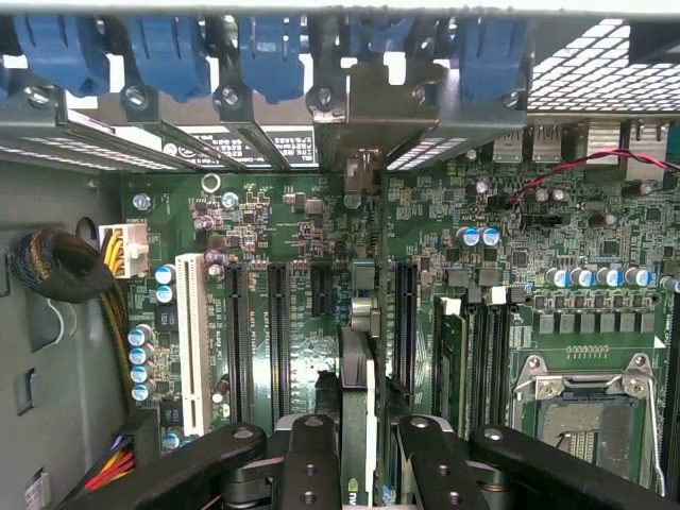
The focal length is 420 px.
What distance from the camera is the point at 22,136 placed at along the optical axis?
0.329ft

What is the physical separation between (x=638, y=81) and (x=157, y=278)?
19.8cm

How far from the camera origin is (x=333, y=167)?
0.611ft

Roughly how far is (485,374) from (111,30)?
8.01 inches

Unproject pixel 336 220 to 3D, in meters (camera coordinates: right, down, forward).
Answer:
(-0.001, -0.019, 0.202)

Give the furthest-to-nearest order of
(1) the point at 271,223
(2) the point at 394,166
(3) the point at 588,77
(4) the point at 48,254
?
(1) the point at 271,223
(2) the point at 394,166
(4) the point at 48,254
(3) the point at 588,77

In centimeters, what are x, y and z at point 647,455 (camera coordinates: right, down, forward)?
(16.3, 10.3, 21.8)

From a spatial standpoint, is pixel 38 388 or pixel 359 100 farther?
pixel 38 388

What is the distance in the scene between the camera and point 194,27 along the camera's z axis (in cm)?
7.6

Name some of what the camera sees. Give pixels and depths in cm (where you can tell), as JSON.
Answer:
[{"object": "green motherboard", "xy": [287, 223], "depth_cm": 20.1}, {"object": "gpu", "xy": [358, 356]}]

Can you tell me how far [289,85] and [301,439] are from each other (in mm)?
78

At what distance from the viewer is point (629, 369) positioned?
0.701 feet

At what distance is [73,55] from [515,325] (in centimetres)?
20.5

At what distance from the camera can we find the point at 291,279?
204 mm

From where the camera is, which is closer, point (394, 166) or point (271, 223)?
point (394, 166)

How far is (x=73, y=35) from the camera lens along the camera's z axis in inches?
2.92

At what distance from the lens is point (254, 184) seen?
0.199m

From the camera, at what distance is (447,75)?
0.088 metres
